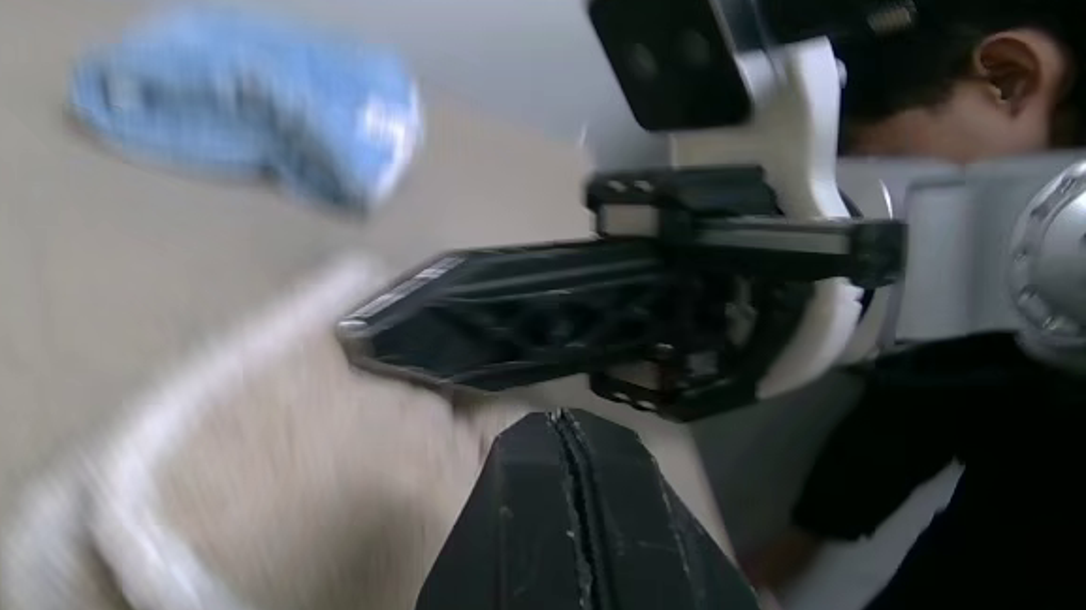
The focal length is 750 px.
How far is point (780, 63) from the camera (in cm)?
16.4
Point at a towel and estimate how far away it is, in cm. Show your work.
Position in the image: (217, 91)
Edge pixels: (84, 57), (419, 139)
Span in pixels = √((419 - 84)² + (139 - 57)²) = 345 px
Physical span ≈ 15.0 cm
Distance = focal length × physical span / span in pixels = 750 × 15.0 / 345 = 32.6 cm
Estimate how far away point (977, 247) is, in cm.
21.0
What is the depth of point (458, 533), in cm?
7.1
